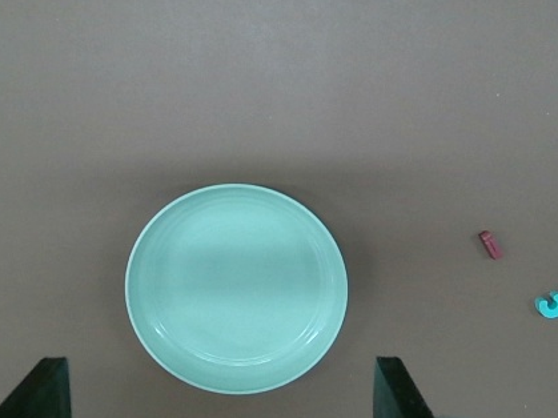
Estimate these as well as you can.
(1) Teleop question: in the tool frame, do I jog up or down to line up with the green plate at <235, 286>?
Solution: Down
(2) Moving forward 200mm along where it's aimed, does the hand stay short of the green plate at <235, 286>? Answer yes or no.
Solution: Yes
